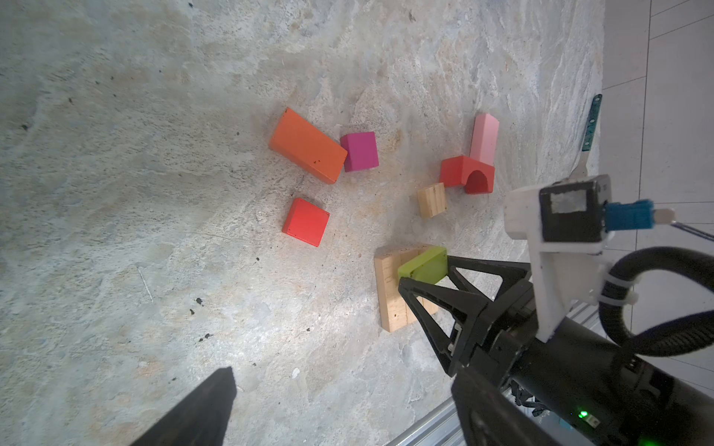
Against the red cube at [305, 220], is the orange brick at [307, 145] down or up in the picture?

Up

Are the parallel jaws to the right of the red cube at [305, 220]? (yes/no)

Yes

is the magenta cube at [359, 151] right of the gripper? (yes/no)

Yes

quick one: does the red arch move right or left to get to the orange brick at [307, 145]?

Left

Is rightward gripper motion going to take it toward the pink brick at [483, 136]? (yes/no)

Yes

to line up with the small tan block at [431, 199], should the gripper go left or right?

Right

If someone slid the pink brick at [483, 136] over to the red cube at [305, 220], would it travel up or down in the frame?

Down

